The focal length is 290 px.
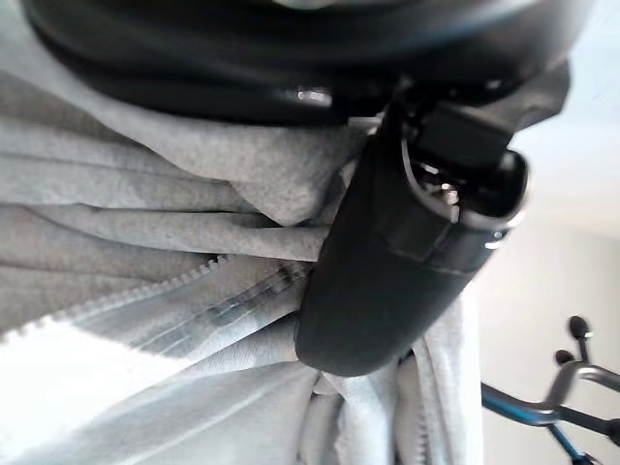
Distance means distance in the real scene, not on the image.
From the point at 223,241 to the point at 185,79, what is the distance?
4.0 centimetres

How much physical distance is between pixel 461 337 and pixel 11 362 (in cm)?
11.9

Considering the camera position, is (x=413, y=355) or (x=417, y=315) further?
(x=413, y=355)

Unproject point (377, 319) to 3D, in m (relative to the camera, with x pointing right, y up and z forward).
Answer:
(0.013, -0.018, 0.072)

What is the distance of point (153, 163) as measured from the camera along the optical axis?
0.261 feet

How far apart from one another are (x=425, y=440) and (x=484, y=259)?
0.252 feet

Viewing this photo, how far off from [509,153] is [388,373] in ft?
0.26

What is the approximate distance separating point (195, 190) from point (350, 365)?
0.07 metres

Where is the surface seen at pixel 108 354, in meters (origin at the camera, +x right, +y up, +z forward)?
(-0.060, -0.031, 0.082)

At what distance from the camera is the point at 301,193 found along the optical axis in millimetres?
73

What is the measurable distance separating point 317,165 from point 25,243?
9.0cm

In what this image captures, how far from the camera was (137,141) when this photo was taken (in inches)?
2.91

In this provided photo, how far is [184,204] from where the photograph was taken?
8.1 centimetres

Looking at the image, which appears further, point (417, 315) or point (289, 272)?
point (289, 272)

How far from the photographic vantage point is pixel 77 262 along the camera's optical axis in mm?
88

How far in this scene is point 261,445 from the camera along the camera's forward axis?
118mm

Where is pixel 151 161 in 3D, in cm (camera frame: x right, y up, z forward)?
(-4.6, 2.2, 7.9)

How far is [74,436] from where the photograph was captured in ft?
0.29

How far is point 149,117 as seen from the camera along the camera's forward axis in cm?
6.2

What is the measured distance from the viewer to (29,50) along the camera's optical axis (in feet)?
0.20
